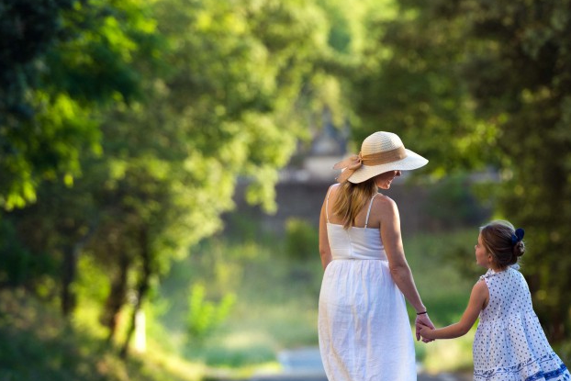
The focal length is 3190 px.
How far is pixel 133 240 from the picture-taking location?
7215 centimetres

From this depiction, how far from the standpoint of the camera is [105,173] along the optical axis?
59.9 m

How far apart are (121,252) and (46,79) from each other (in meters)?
30.5

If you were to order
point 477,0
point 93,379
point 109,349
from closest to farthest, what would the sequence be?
point 477,0, point 93,379, point 109,349

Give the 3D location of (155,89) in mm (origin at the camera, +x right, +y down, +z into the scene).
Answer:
(-2688, -2090, 66046)

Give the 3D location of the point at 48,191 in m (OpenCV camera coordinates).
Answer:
(-4.32, 0.02, 58.02)

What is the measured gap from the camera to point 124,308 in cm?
7596

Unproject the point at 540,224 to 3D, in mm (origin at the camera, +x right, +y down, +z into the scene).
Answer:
(4398, 587, 55170)

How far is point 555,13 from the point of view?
3976cm

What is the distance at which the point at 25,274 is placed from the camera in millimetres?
54079

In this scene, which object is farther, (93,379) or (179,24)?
(179,24)

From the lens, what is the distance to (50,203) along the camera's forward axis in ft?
192

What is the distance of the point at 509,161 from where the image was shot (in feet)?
201

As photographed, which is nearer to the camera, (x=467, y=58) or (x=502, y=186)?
(x=467, y=58)

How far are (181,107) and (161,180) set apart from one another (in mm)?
3937

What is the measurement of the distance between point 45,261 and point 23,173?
32.9 feet

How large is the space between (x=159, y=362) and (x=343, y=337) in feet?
190

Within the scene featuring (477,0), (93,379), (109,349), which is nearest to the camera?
(477,0)

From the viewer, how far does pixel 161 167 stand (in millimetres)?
66854

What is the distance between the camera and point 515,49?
45605mm

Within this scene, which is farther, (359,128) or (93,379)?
(359,128)

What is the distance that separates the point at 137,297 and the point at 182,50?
6.62 metres

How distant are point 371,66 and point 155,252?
6681 millimetres
